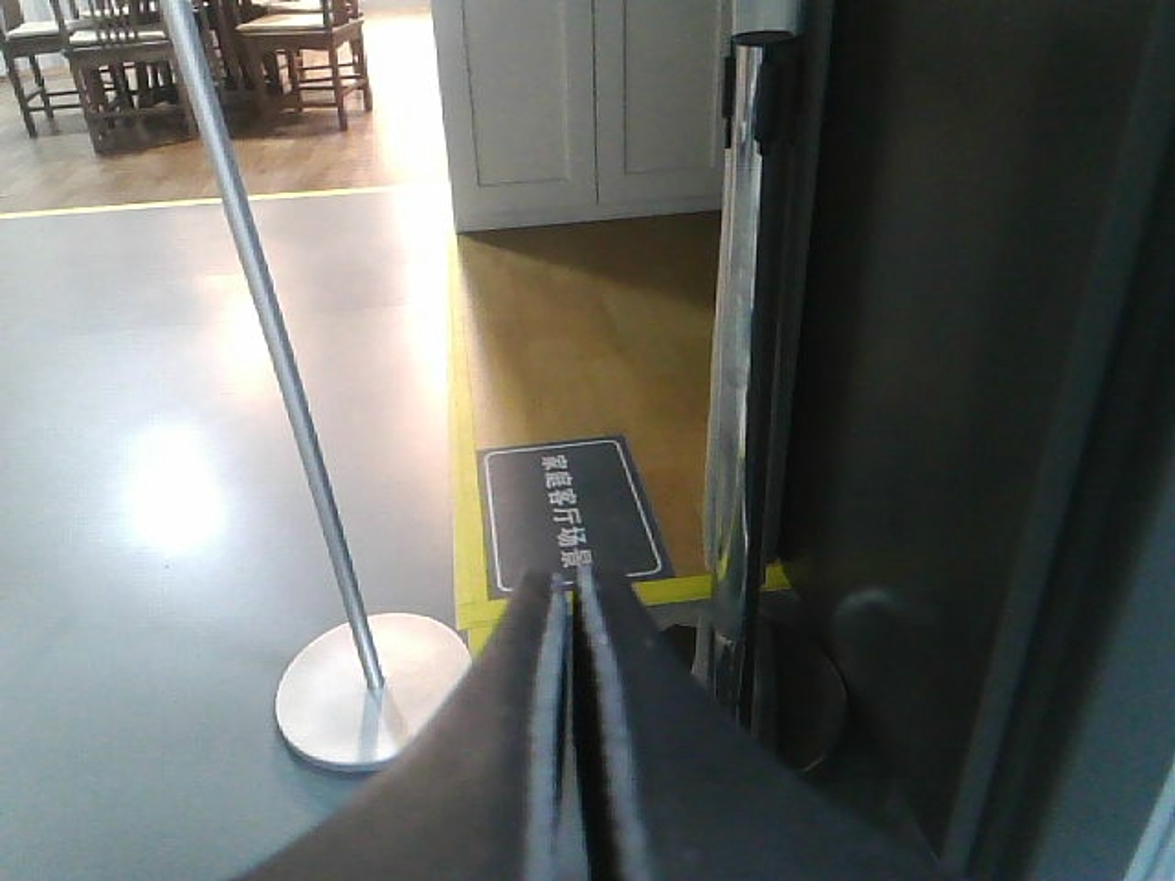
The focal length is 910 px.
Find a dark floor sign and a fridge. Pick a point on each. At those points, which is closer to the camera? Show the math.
Dark floor sign: at (564, 503), depth ≈ 170.1 cm
Fridge: at (944, 366), depth ≈ 83.8 cm
Compare the depths: 83.8 < 170.1
Closer: fridge
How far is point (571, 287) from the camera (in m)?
2.604
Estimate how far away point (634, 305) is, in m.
2.465
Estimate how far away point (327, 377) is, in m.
2.207
